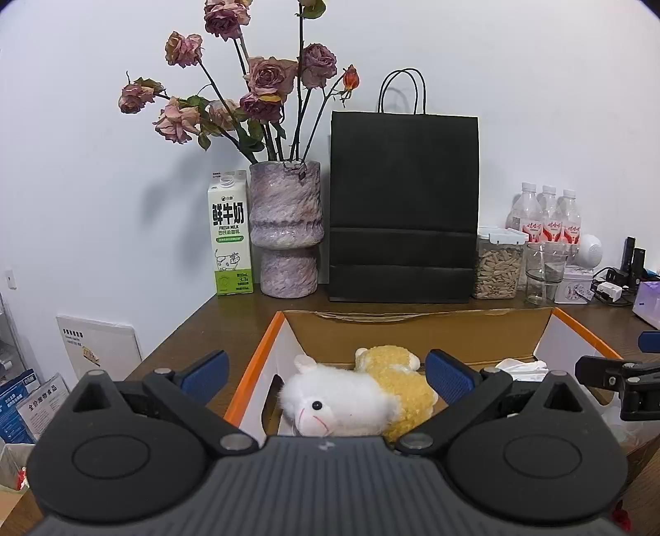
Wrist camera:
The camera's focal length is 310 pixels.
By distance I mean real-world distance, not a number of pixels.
The distance separating pixel (360, 191) and pixel (322, 65) is roughly 215 mm.
The distance separating pixel (529, 162) and pixel (203, 34) is roughly 798 mm.
The distance separating pixel (453, 208) and pixel (187, 263) is roughly 586 mm.
The depth of pixel (529, 162) is 536 mm.
Along the camera's viewing axis, pixel (322, 65) is 367 mm out.
The camera sees pixel (515, 50) at a depth of 457 mm.
